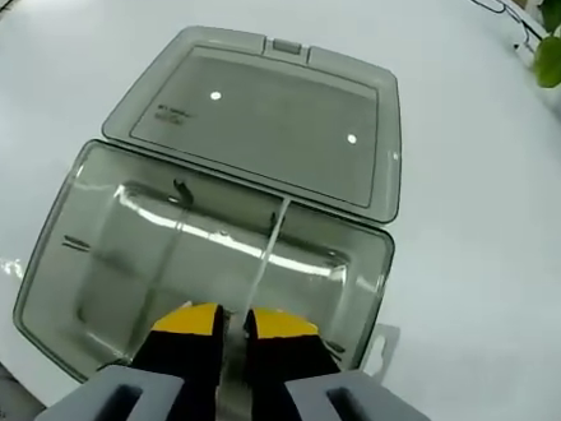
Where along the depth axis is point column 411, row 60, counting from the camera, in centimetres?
About 21.6 cm.

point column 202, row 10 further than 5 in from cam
Yep.

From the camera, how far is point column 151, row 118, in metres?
About 0.139 m.

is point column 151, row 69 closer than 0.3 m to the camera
Yep.

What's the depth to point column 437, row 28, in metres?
About 0.248 m.

